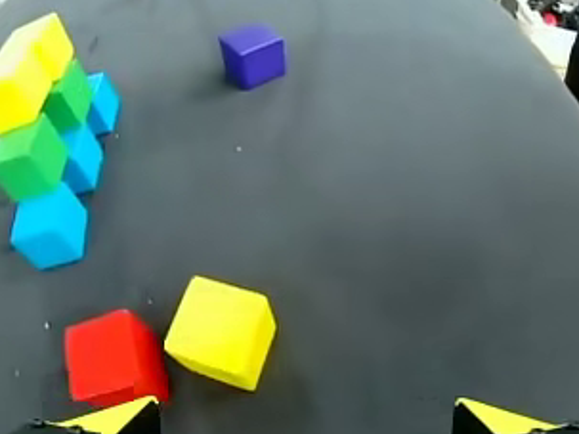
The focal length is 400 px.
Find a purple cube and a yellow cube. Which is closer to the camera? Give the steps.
Purple cube: at (255, 48), depth ~ 22.0 cm
Yellow cube: at (220, 333), depth ~ 13.8 cm
Comparison: 13.8 < 22.0
Answer: yellow cube
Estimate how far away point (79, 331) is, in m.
0.14
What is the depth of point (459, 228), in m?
0.19
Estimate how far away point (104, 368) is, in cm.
13.4
